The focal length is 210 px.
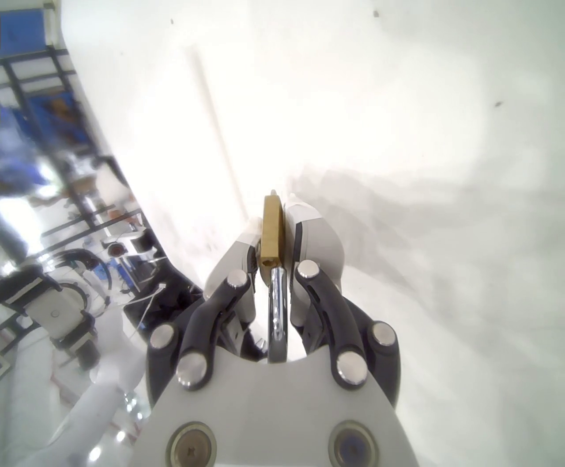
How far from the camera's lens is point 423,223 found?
92mm

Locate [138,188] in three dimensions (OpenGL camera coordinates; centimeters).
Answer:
(-31.4, 8.3, -46.0)

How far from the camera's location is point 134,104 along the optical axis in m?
0.258

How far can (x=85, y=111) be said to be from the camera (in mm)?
2912

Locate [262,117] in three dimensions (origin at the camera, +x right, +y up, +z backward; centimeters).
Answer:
(-1.1, 6.5, -12.8)

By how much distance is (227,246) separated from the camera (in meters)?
0.254

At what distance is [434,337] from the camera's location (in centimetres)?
11.5

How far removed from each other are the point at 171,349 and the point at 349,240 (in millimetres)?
101

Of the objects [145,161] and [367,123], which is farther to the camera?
[145,161]

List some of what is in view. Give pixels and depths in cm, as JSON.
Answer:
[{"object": "brass lock", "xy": [271, 230], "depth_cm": 9.1}, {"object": "shackle", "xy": [278, 305], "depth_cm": 8.4}]

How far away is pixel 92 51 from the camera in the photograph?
0.285 metres

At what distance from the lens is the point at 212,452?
0.044 metres

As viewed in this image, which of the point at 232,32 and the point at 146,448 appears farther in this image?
the point at 232,32

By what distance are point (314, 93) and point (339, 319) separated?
3.86 inches

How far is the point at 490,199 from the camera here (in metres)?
0.072

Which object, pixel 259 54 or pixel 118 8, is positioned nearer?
pixel 259 54

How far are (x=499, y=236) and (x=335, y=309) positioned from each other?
6.8 cm
